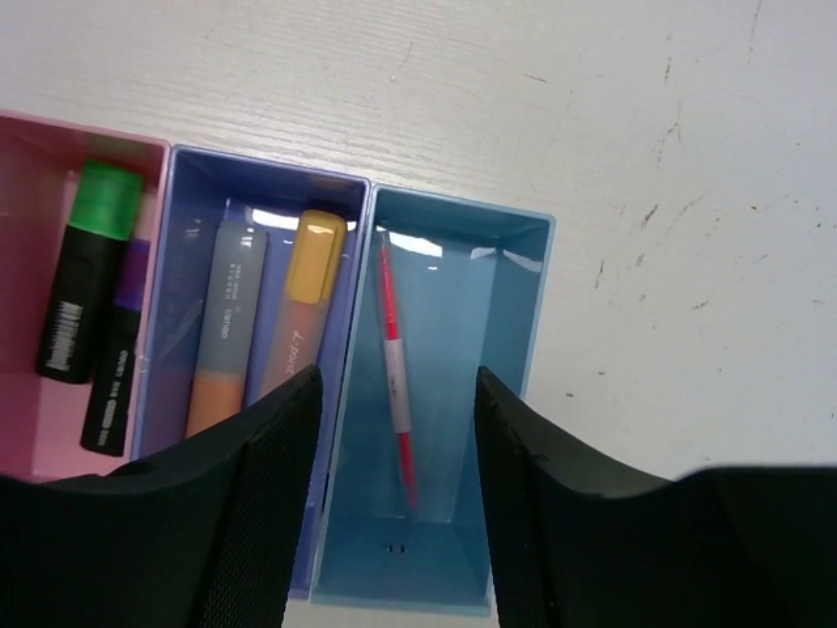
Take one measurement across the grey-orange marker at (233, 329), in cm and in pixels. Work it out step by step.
Physical size ≈ 2.3 cm
Endpoints: (203, 325), (252, 332)
Size in pixels = √((252 - 203)² + (332 - 325)²) = 49 px
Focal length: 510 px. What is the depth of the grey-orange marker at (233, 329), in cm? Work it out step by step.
Depth = focal length · physical size / size in pixels = 510 · 2.3 / 49 = 23.9 cm
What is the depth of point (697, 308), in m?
0.29
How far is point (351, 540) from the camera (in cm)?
24.5
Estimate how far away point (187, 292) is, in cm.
21.8
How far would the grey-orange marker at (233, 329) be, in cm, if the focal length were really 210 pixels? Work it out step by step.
Depth = focal length · physical size / size in pixels = 210 · 2.3 / 49 = 9.9 cm
